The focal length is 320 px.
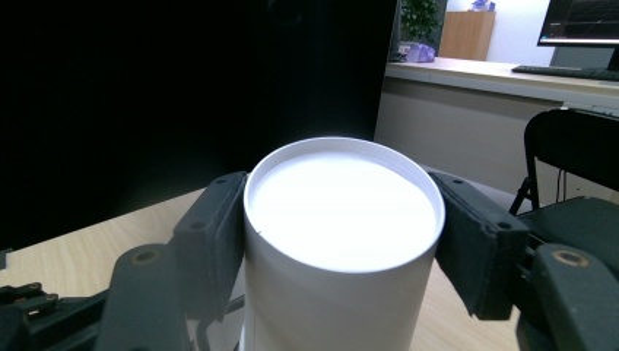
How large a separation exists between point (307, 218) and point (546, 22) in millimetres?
1797

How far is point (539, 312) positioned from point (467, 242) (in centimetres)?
2.0

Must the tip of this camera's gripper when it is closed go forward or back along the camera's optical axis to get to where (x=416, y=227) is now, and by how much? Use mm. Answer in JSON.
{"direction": "back", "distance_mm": 29}

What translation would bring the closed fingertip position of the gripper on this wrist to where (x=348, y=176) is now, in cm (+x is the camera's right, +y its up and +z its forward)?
(0.4, 0.6, -0.8)

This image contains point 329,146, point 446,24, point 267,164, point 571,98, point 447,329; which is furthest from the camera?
point 446,24

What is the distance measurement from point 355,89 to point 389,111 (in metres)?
0.54

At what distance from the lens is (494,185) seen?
1.42 meters

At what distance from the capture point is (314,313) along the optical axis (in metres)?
0.07

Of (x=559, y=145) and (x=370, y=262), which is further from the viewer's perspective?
(x=559, y=145)

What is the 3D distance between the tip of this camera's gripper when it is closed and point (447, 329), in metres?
0.29

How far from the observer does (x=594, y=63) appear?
2.70 metres

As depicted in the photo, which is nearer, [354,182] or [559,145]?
[354,182]

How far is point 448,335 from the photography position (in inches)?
12.44

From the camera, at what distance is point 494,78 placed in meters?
1.28

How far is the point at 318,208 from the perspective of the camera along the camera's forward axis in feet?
0.29

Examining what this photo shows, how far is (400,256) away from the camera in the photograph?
7.6 cm

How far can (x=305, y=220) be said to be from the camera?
0.09m

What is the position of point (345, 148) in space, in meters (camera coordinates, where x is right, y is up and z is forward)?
(0.014, 0.010, 0.121)

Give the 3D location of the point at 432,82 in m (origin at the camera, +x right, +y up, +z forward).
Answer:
(0.576, 0.429, 1.471)

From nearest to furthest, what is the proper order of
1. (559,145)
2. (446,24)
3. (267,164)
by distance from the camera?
(267,164) → (559,145) → (446,24)

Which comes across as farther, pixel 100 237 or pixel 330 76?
pixel 330 76

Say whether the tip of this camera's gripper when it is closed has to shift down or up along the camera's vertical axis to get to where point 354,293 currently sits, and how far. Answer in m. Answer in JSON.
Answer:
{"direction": "down", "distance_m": 0.020}

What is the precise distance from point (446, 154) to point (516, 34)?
279.5 centimetres

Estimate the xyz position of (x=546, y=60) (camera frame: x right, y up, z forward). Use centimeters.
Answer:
(245.6, 117.9, 324.9)

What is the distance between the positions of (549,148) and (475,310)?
939mm

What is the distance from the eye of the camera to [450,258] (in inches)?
3.46

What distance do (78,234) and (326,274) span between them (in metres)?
0.53
